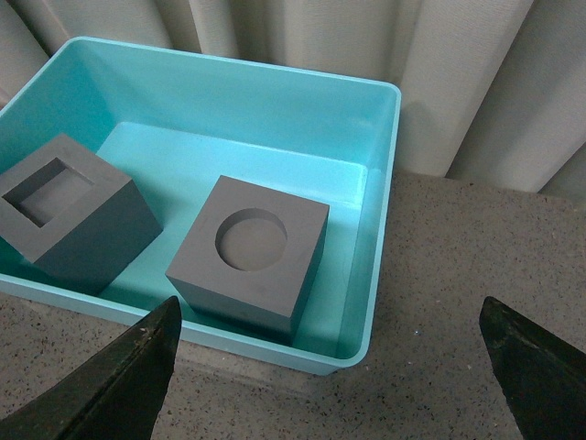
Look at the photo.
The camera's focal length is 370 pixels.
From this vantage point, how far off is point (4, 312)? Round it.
0.31 m.
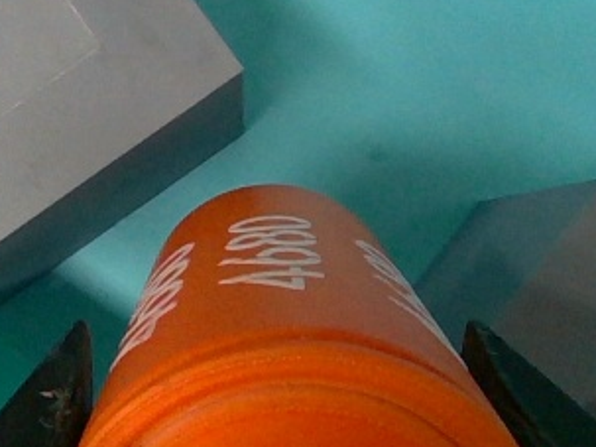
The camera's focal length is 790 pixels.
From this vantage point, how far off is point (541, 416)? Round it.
0.09 m.
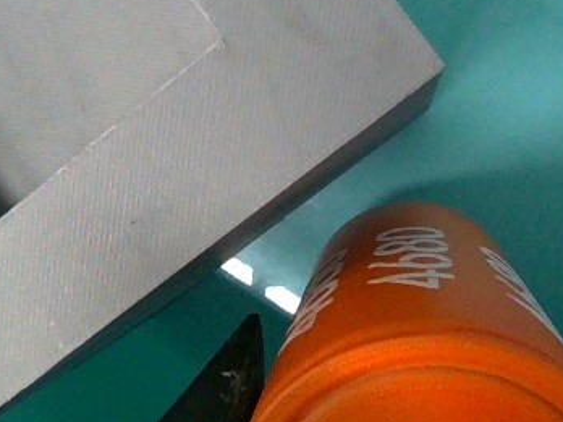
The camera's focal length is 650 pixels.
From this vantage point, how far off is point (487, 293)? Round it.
0.08 m.
